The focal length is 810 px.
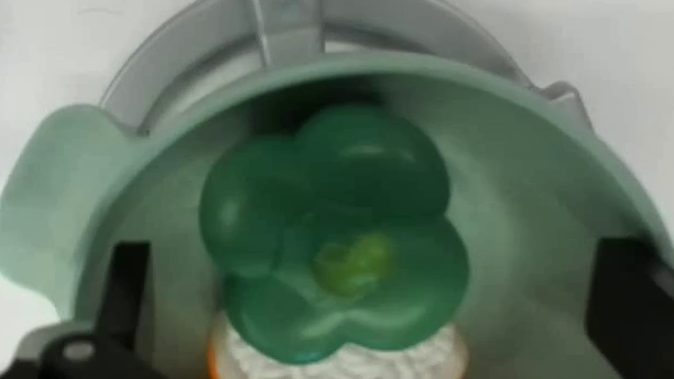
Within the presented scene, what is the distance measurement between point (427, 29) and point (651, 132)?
2.77 inches

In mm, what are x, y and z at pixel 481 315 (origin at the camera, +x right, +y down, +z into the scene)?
(32, 28, 187)

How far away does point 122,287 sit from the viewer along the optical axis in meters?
0.131

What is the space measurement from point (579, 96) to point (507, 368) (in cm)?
6.9

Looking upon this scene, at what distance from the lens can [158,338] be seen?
165 mm

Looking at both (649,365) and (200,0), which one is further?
(200,0)

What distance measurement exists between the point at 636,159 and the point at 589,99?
0.87 inches

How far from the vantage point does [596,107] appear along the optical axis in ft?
0.749

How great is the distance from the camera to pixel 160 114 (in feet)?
0.699

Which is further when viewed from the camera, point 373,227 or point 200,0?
point 200,0

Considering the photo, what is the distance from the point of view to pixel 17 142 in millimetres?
219

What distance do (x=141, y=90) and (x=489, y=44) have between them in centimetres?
9.1

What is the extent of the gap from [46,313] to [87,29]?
0.087 metres

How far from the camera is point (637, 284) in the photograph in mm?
152

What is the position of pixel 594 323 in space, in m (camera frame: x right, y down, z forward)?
(0.050, 0.026, 0.168)

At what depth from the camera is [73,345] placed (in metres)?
0.111

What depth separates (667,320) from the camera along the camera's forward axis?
0.466ft

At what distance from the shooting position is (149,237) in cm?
15.9

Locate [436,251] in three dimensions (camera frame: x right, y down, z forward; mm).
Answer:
(19, 12, 160)
